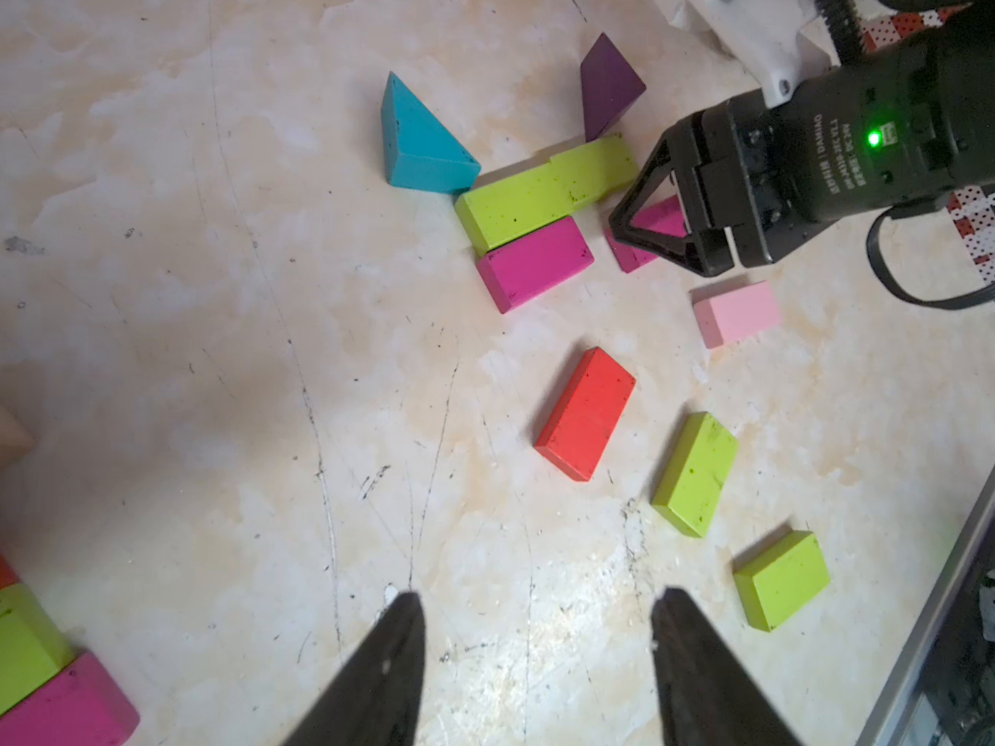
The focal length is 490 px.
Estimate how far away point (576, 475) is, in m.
0.247
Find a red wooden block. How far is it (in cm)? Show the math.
Location: (572, 441)
Edge pixels: (559, 467), (616, 362)
Size in pixels = sqrt((616 - 559)^2 + (467 - 362)^2) = 119 px
Real size ≈ 6.1 cm
Depth = focal length * real size / size in pixels = 490 * 6.1 / 119 = 25.1 cm
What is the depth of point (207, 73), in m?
0.222
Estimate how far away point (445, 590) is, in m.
0.218
